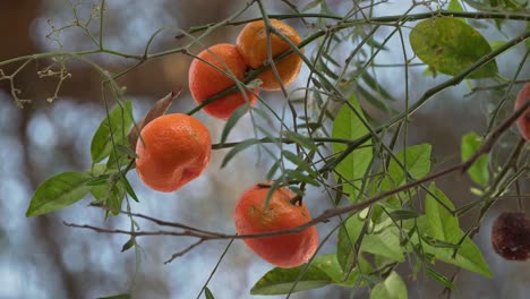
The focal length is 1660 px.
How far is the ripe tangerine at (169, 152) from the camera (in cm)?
113.9
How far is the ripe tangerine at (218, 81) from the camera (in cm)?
118.6
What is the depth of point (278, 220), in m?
1.122
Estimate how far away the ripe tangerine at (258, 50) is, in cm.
119.0
